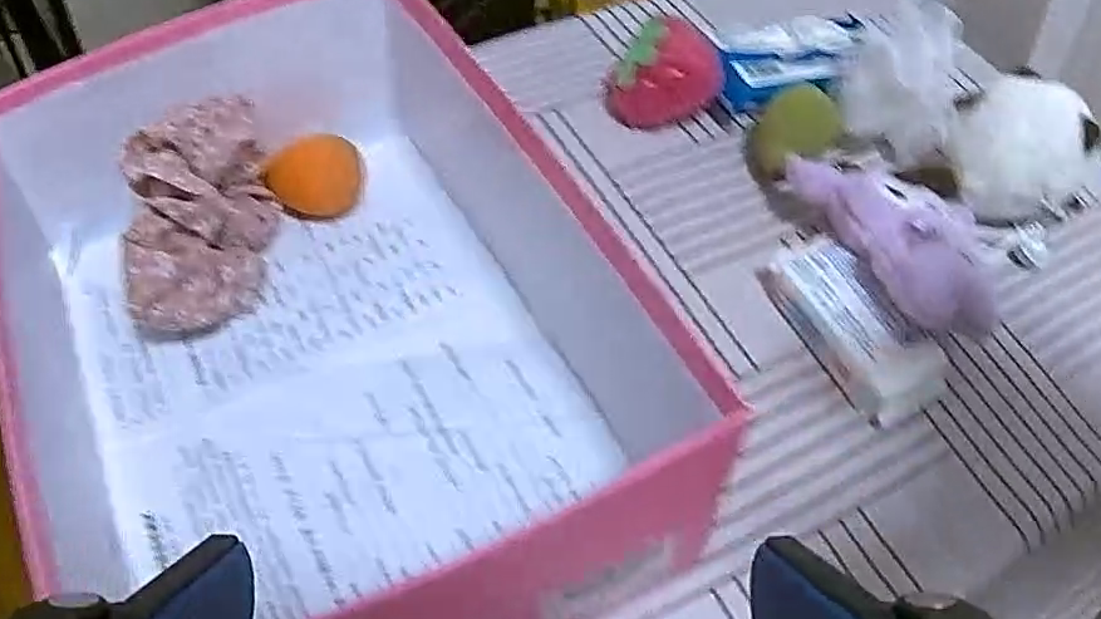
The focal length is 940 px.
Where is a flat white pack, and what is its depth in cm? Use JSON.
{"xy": [855, 335], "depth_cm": 38.0}
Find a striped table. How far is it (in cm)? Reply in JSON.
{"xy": [984, 436], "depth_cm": 37.0}
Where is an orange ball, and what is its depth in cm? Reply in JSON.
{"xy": [313, 173], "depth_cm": 44.2}
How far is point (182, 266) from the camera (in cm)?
38.1
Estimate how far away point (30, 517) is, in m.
0.245
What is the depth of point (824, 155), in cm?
47.5
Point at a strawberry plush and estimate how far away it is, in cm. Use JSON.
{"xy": [659, 74], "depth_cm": 47.4}
